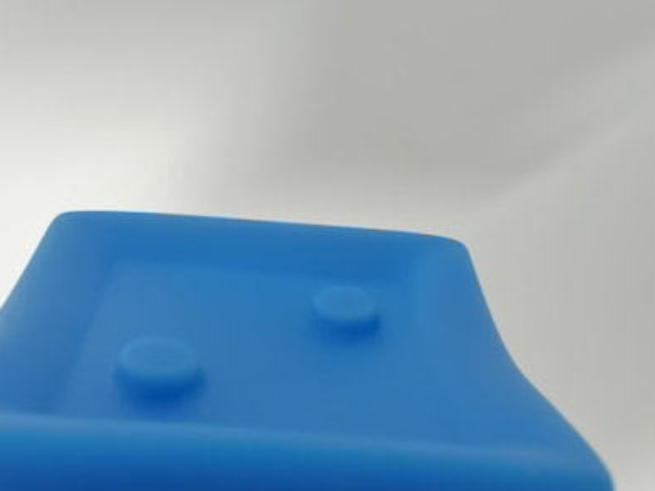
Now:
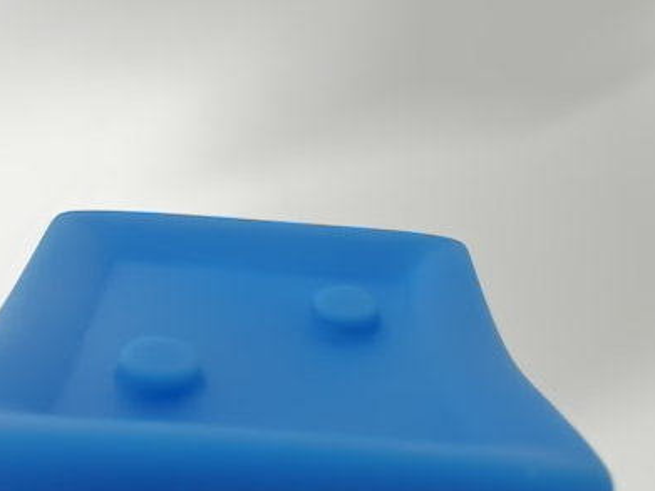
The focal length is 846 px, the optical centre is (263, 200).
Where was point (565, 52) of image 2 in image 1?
out of view
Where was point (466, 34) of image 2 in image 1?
out of view
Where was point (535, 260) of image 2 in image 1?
out of view
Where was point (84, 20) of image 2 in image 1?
out of view
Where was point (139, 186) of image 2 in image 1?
[252, 162]
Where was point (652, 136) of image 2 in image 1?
out of view
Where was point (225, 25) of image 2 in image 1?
out of view
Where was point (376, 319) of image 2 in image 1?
on the gripper
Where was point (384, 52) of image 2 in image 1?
out of view
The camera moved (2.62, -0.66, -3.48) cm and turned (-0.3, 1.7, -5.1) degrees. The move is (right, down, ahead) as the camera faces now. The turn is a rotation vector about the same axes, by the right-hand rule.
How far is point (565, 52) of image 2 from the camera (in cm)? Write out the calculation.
Match in image 1: out of view, so can't triangulate
Estimated depth ≈ 22.0 cm
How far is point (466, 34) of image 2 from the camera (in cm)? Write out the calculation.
Match in image 1: out of view, so can't triangulate
Estimated depth ≈ 21.9 cm
